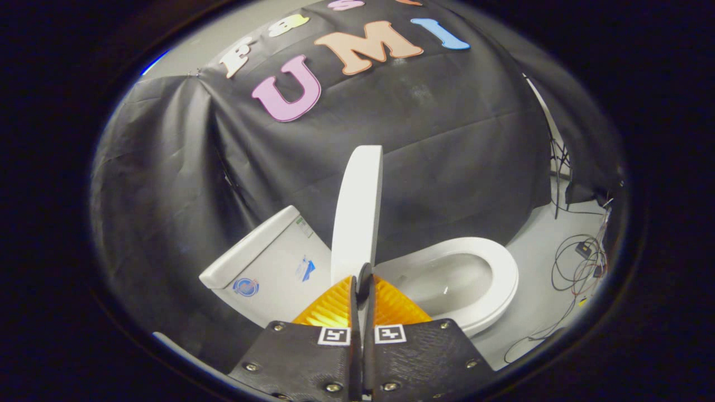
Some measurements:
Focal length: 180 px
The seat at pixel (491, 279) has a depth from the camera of 0.295 m.
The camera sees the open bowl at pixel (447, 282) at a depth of 0.394 m.
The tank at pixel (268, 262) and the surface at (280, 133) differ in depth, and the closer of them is the tank at pixel (268, 262).
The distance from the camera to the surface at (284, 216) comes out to 0.450 m.
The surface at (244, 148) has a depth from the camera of 0.678 m.
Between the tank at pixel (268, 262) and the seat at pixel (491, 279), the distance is 0.476 m.
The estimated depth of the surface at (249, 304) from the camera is 0.239 m.
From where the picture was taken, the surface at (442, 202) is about 0.699 m away.
